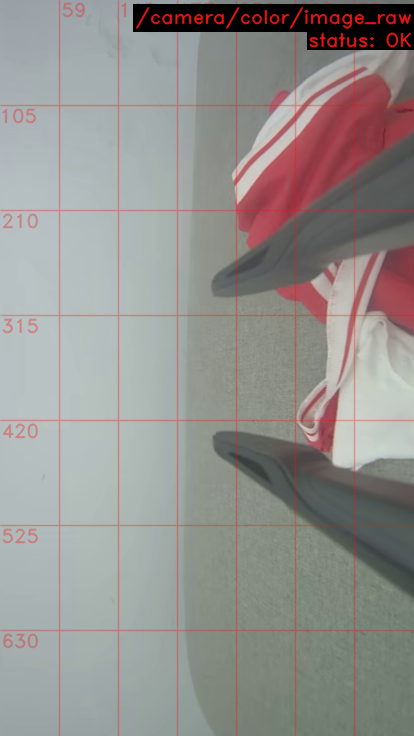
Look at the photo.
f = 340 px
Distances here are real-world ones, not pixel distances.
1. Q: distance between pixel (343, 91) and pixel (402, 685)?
0.352m
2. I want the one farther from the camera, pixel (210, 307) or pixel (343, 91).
Pixel (210, 307)
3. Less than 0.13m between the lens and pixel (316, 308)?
No
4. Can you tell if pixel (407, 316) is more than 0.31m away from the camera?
No
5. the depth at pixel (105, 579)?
0.553m
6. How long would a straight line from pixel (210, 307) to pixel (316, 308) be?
0.207m
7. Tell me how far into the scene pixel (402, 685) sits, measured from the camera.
0.209m
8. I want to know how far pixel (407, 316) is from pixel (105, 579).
0.586m
